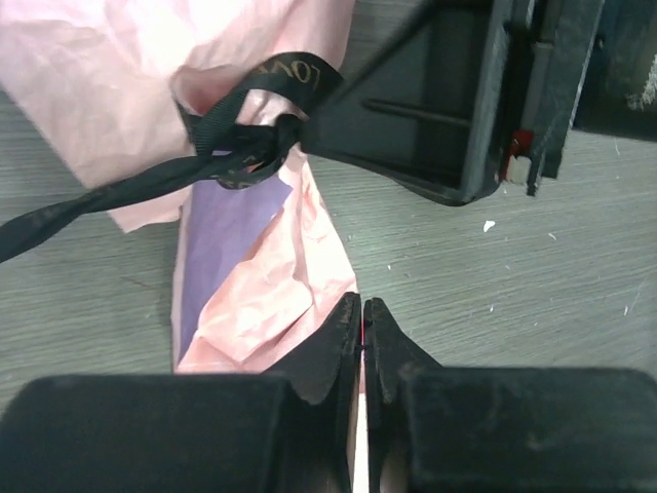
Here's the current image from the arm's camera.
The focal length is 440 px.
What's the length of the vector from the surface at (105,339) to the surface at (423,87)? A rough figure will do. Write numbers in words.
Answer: eight inches
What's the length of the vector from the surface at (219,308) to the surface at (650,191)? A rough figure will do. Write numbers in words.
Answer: fifteen inches
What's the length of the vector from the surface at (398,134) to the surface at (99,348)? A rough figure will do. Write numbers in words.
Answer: seven inches
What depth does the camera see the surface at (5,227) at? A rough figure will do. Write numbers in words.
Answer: eight inches
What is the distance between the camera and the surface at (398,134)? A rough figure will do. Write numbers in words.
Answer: six inches
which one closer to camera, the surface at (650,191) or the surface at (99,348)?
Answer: the surface at (99,348)
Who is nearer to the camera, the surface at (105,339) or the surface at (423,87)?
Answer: the surface at (423,87)
